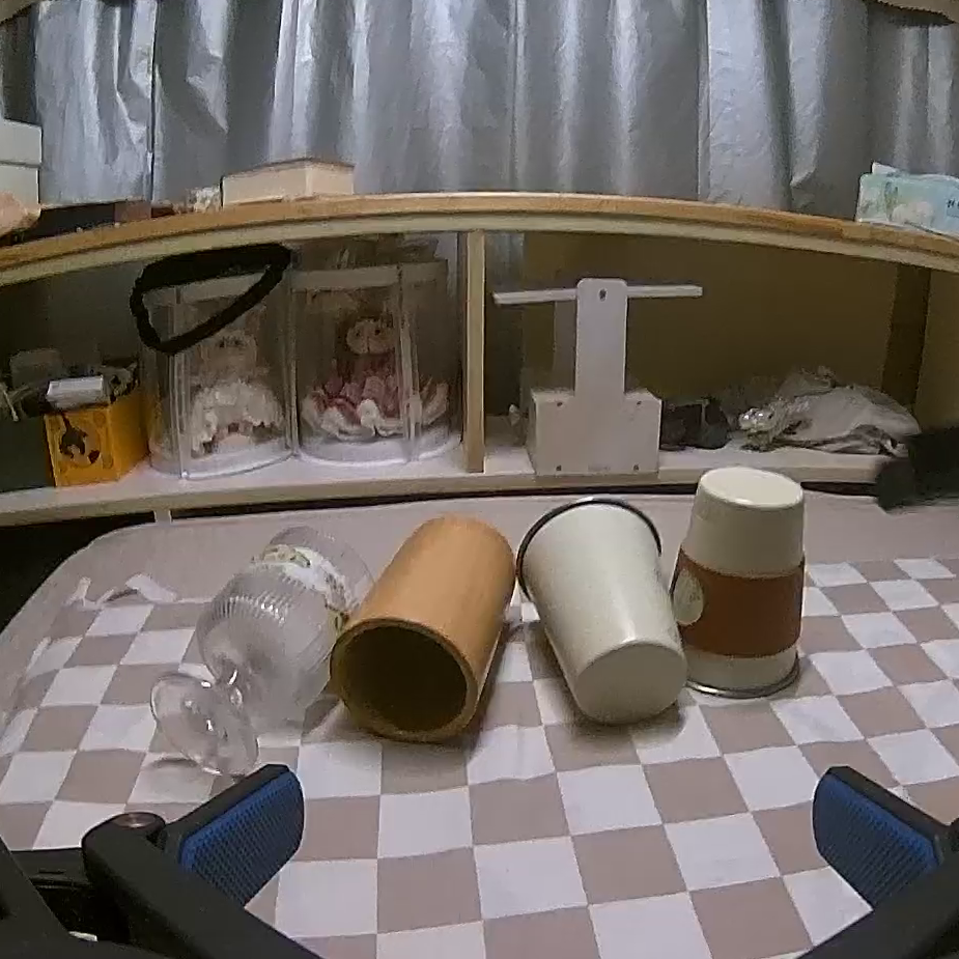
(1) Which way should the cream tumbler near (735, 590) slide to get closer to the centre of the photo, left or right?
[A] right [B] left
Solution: B
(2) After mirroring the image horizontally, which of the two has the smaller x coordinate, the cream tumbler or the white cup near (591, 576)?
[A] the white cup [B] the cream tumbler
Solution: B
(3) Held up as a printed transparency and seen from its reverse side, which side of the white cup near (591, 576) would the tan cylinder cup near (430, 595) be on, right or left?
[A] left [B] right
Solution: B
